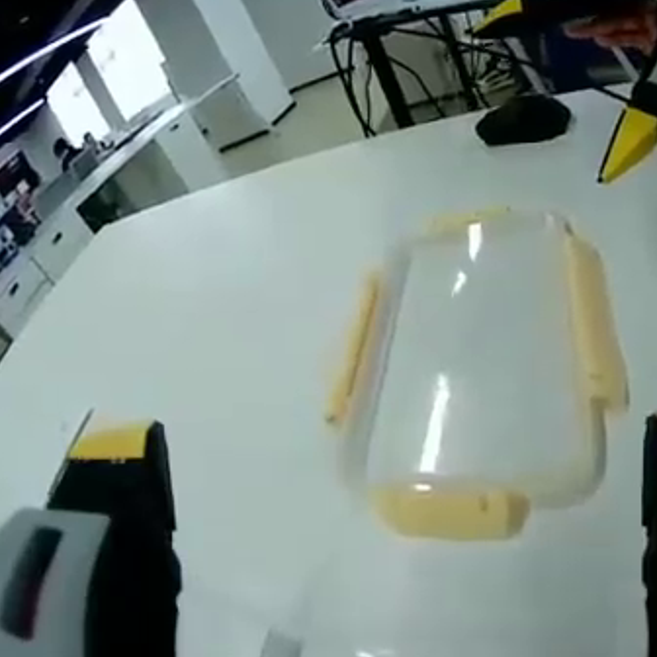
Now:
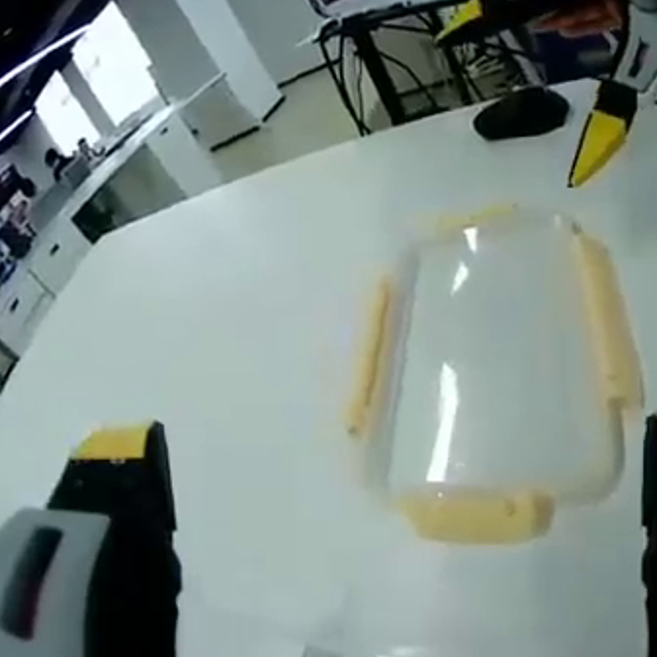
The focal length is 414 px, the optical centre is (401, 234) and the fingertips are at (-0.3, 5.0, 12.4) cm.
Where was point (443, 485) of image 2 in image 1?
[432, 476]
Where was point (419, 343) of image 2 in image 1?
[405, 337]
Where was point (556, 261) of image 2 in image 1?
[546, 261]
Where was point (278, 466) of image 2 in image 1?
[258, 454]
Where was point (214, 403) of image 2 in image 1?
[202, 393]
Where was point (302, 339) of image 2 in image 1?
[290, 330]
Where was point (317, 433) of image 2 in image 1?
[299, 425]
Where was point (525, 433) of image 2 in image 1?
[506, 429]
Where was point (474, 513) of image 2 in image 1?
[446, 509]
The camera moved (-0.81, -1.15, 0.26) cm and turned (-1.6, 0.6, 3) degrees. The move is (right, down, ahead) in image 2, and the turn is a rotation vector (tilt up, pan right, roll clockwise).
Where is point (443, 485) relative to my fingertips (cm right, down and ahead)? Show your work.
In image 1: (432, 476)
Lens distortion: too large to triangulate
Depth by eye ≈ 18.2 cm
Right of the camera ≈ 2.1 cm
Down from the camera ≈ 12.8 cm
Offset = (right, down, depth) − fingertips = (2.1, 12.8, 18.2) − (-0.3, 5.0, 12.4) = (2.4, 7.8, 5.8) cm
Between the fingers? no
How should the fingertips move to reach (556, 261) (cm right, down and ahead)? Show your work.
In image 1: (546, 261)
Lens distortion: small
With the camera's turn undone = (546, 261) rotated by (1.6, -0.6, -3) degrees = (542, 242)
Parallax in y = 242 − 261 = -19 px
Pixels from centre = 242 − 234 = 8 px
Depth = (focal length × move down − pixels from centre × move ahead) / parallax = (414 × (-1.15) − 8 × 0.26) / (-19) = (-476.1 − 2.08) / (-19) = -478.18 / (-19) = 25.2 cm
Right of the camera ≈ 9.9 cm
Down from the camera ≈ 1.7 cm
Offset = (right, down, depth) − fingertips = (9.9, 1.7, 25.2) − (-0.3, 5.0, 12.4) = (10.2, -3.3, 12.8) cm
Between the fingers? no
